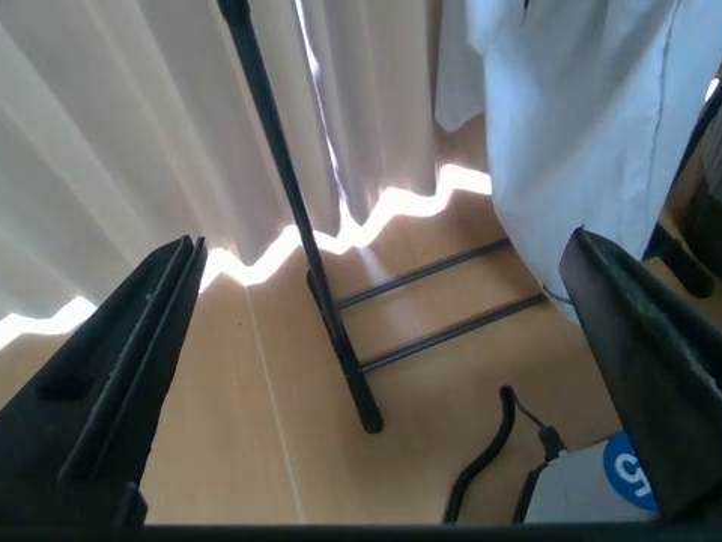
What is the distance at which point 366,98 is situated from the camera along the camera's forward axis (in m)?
0.913

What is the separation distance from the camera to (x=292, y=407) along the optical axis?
947 millimetres

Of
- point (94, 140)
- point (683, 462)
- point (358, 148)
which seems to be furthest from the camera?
point (358, 148)

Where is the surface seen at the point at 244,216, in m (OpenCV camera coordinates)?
(-0.247, -0.115, 1.013)

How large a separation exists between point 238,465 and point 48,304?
0.579m

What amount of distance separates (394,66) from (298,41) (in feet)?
0.630

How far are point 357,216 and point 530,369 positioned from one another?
49.1cm

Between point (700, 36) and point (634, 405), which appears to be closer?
point (634, 405)

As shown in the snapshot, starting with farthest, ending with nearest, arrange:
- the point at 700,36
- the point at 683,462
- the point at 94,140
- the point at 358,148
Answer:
the point at 358,148 → the point at 94,140 → the point at 700,36 → the point at 683,462

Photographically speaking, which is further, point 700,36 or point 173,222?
point 173,222

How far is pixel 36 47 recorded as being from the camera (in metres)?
0.654

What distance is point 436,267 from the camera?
106.9 cm

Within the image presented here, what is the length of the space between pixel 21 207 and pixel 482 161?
95.2 cm

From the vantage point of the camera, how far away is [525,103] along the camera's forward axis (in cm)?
57.5

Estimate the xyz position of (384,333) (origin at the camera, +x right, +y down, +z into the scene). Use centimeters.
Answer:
(4.5, 12.9, 101.1)

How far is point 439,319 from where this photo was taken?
1014 millimetres

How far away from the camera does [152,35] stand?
67.1cm

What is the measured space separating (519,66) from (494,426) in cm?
61.3

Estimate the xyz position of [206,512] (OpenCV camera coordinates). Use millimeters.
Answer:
(-280, 436, 861)

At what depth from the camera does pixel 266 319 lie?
1047 mm

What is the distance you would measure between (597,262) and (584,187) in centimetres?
43.7

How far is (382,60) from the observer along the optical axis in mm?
864
